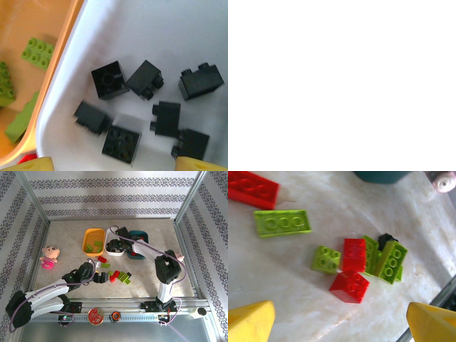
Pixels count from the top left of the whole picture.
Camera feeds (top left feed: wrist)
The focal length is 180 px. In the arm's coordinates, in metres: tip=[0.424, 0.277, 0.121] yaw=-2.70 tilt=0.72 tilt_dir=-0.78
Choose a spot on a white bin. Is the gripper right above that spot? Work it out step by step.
White bin: at (104, 22)
Spot straight below the gripper: (142, 151)
Error right in the picture ≈ -0.033 m
Error up in the picture ≈ 0.140 m
Picture right, in the arm's axes = (cos(yaw), sin(yaw)) = (cos(-2.70), sin(-2.70)) = (-0.904, -0.427)
Picture up, in the arm's axes = (-sin(yaw), cos(yaw)) = (0.427, -0.904)
Move = error right × picture right + error up × picture up = -0.033 × (-0.904, -0.427) + 0.140 × (0.427, -0.904) = (0.090, -0.112) m
Goal = tip + move = (0.424, 0.277) + (0.090, -0.112) = (0.514, 0.165) m
Length of the move = √(0.090² + (-0.112)²) = 0.144 m
Lined up (within 0.02 m)? 0.144 ≥ 0.02, so no
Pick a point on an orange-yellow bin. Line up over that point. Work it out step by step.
Orange-yellow bin: at (58, 50)
Spot straight below the gripper: (142, 151)
Error right in the picture ≈ -0.065 m
Error up in the picture ≈ 0.094 m
Picture right, in the arm's axes = (cos(yaw), sin(yaw)) = (cos(-2.70), sin(-2.70)) = (-0.904, -0.427)
Picture up, in the arm's axes = (-sin(yaw), cos(yaw)) = (0.427, -0.904)
Move = error right × picture right + error up × picture up = -0.065 × (-0.904, -0.427) + 0.094 × (0.427, -0.904) = (0.099, -0.057) m
Goal = tip + move = (0.424, 0.277) + (0.099, -0.057) = (0.523, 0.220) m
Length of the move = √(0.099² + (-0.057)²) = 0.114 m
Lined up already (within 0.02 m)? 0.114 ≥ 0.02, so no
